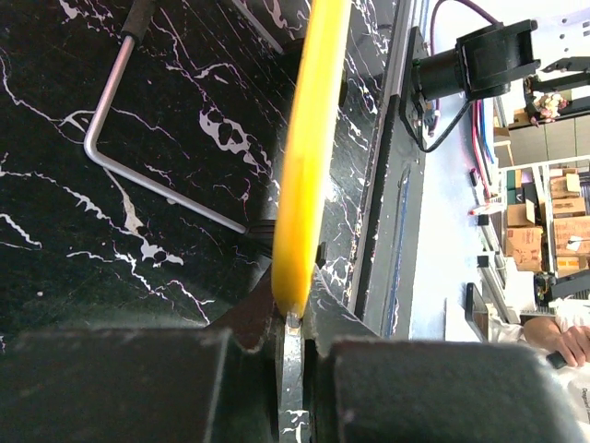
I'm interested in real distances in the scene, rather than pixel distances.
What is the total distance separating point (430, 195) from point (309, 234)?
1.745ft

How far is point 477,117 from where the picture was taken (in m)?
0.872

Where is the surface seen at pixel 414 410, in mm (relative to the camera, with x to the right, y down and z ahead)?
(10, 16, 31)

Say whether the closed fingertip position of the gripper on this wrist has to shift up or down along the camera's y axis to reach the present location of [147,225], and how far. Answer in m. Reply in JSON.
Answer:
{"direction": "up", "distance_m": 0.019}

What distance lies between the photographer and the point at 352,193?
1.213 ft

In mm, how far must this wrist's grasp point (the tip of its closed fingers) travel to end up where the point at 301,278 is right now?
55

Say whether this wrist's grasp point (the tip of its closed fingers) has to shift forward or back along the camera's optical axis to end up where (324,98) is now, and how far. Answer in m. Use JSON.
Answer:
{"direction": "back", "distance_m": 0.061}

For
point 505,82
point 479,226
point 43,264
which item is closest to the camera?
point 43,264

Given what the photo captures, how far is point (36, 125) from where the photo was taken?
0.149 meters

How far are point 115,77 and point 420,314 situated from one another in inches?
17.94

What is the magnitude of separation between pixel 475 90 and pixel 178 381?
0.564 meters

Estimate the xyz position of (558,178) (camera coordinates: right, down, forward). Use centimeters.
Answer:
(263.9, -46.6, 358.2)

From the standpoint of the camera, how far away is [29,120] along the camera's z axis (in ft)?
0.482

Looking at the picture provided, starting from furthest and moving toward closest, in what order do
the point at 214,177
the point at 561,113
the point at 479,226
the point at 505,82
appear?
the point at 561,113
the point at 479,226
the point at 505,82
the point at 214,177

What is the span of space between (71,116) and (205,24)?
4.43 inches

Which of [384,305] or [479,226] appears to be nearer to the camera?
[384,305]

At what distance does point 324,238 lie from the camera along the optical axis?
12.60 inches

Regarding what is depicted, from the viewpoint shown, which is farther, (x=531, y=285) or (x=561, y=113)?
(x=561, y=113)

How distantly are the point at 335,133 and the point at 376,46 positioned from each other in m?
0.186

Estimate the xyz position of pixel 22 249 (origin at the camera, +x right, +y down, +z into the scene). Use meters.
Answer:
(-0.109, 0.010, 0.141)

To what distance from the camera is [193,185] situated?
0.691 ft

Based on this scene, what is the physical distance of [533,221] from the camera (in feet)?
11.130

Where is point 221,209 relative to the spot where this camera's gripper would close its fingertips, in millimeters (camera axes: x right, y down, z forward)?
(-45, -29, 78)

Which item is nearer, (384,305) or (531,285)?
(384,305)

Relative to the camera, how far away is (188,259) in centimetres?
20.4

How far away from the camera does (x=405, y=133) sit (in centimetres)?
50.3

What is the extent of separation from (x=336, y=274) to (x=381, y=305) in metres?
0.099
